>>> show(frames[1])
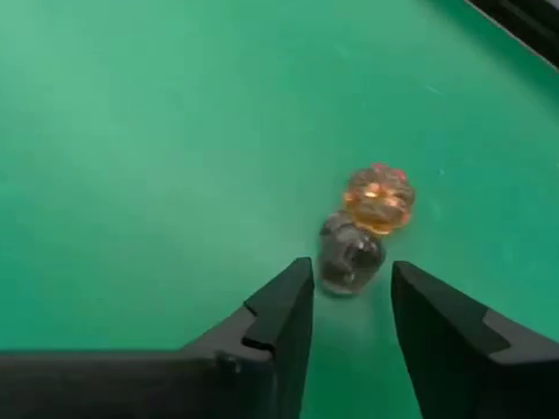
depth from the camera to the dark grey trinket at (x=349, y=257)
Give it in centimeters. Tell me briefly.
Depth: 11.6 cm.
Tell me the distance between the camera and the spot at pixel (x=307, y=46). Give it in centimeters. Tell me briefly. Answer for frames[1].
Roughly 16.4 cm from the viewpoint.
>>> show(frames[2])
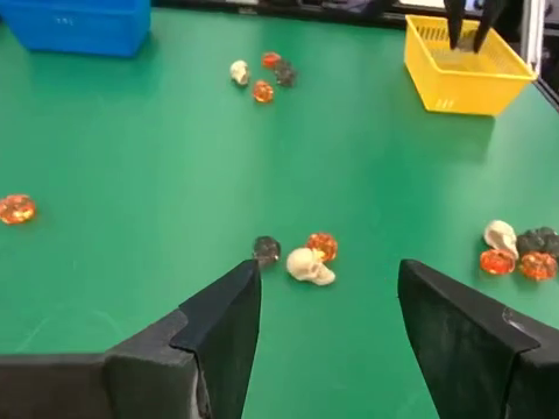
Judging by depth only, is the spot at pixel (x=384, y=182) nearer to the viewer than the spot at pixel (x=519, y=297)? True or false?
False.
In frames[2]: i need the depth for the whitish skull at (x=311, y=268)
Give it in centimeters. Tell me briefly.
Approximately 25.5 cm.
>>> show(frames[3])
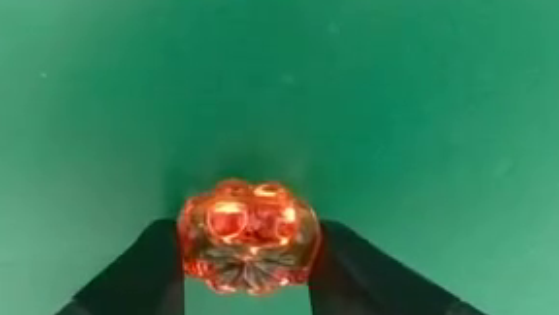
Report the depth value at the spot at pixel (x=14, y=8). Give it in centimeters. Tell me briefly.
9.5 cm or so.
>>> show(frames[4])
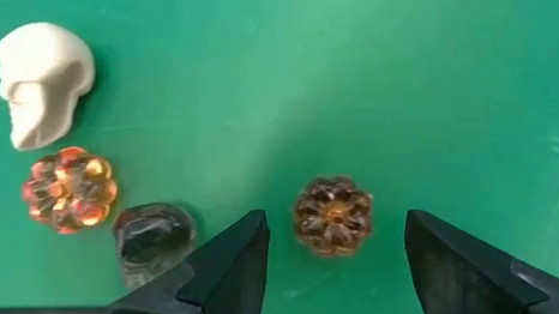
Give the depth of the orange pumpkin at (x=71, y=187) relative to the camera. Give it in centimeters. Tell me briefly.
Roughly 10.6 cm.
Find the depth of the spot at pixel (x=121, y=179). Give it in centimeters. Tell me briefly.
Maybe 11.2 cm.
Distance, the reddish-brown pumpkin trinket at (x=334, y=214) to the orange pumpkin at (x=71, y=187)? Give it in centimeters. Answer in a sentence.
They're about 7.1 cm apart.
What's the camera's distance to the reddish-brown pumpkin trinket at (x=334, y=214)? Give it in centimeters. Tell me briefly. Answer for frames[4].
Roughly 10.7 cm from the viewpoint.
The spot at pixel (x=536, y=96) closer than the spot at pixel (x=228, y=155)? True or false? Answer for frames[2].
False.
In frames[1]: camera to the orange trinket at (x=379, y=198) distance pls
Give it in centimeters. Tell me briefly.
Close to 12.4 cm.
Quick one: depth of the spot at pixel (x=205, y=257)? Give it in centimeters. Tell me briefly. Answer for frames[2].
26.6 cm or so.
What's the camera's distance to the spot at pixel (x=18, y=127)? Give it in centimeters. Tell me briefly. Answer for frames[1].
15.1 cm from the camera.
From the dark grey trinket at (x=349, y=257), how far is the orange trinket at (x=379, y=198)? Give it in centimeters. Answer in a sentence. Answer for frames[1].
They're about 2.3 cm apart.
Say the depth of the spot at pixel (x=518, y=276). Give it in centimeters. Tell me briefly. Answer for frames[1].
12.6 cm from the camera.
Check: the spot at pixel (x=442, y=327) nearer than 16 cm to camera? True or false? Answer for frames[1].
True.
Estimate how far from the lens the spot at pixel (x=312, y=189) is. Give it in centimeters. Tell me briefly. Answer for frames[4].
10.8 cm from the camera.
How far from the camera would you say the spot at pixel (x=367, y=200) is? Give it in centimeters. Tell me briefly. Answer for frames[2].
32.3 cm.
